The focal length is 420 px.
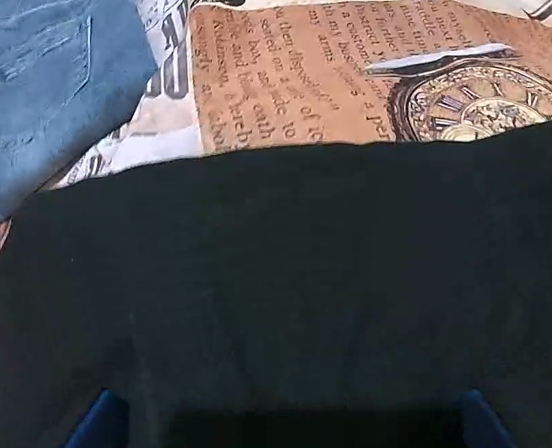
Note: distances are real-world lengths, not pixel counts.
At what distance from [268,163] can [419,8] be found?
7.73 inches

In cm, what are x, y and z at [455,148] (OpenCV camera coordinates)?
(7.2, -3.2, 15.7)

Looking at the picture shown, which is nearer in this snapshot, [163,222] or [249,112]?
[163,222]

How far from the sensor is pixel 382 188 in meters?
0.145

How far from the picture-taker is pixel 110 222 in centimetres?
14.7

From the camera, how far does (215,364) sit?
11.3 cm

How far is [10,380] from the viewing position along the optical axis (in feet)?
0.392

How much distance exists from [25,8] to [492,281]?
46.5 centimetres

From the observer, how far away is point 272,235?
0.135 metres

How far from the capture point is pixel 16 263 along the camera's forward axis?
0.491 ft

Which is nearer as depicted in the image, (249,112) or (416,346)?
(416,346)

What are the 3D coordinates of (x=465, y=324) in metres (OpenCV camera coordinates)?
(0.058, 0.030, 0.116)

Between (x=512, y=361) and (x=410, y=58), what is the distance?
0.200 metres

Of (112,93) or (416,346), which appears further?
(112,93)

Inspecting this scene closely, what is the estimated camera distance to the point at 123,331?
12.1 cm

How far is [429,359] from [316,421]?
0.122 ft

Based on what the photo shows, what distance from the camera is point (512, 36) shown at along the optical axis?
0.254m

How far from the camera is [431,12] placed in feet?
0.839

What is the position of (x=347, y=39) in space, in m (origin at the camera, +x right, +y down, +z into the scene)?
(0.044, -0.119, 0.247)

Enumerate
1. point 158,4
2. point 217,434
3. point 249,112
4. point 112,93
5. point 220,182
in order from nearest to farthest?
1. point 217,434
2. point 220,182
3. point 249,112
4. point 112,93
5. point 158,4

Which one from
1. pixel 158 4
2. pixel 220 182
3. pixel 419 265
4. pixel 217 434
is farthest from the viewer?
pixel 158 4

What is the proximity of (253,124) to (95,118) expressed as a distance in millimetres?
112

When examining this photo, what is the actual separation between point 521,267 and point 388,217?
2.00 inches
